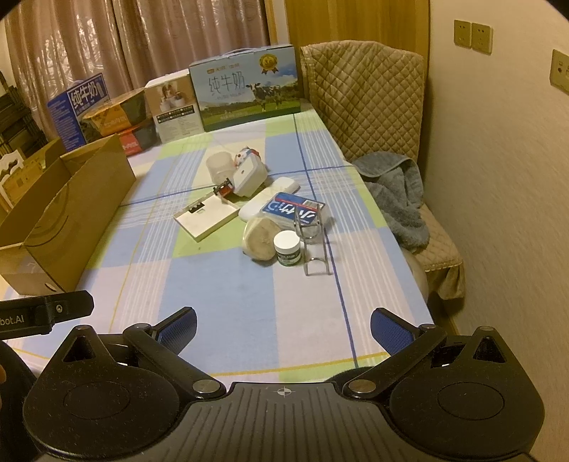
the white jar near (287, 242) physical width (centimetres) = 2.9
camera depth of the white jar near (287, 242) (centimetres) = 31.2
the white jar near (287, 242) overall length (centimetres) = 4.3
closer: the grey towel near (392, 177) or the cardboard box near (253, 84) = cardboard box
